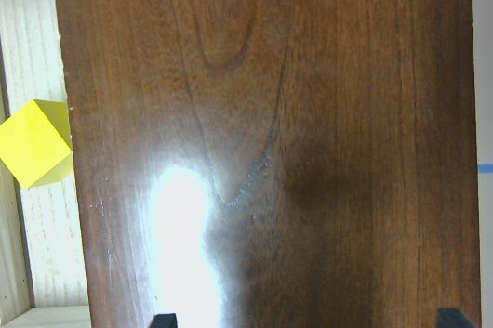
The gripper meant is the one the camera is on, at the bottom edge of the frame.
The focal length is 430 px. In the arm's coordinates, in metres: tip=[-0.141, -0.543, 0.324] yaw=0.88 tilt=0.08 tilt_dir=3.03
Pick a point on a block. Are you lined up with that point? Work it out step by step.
Block: at (31, 142)
Spot straight below the gripper: (299, 246)
Gap right in the picture ≈ -0.200 m
Gap up in the picture ≈ 0.072 m
Picture right, in the arm's axes = (cos(yaw), sin(yaw)) = (cos(0.88), sin(0.88)) = (0.637, 0.771)
Picture up, in the arm's axes = (-sin(yaw), cos(yaw)) = (-0.771, 0.637)
Move = gap right · picture right + gap up · picture up = -0.200 · (0.637, 0.771) + 0.072 · (-0.771, 0.637) = (-0.183, -0.108) m
Goal = tip + move = (-0.141, -0.543) + (-0.183, -0.108) = (-0.324, -0.651) m
Length of the move = √((-0.183)² + (-0.108)²) = 0.212 m
Lined up (within 0.02 m)? 0.212 ≥ 0.02, so no
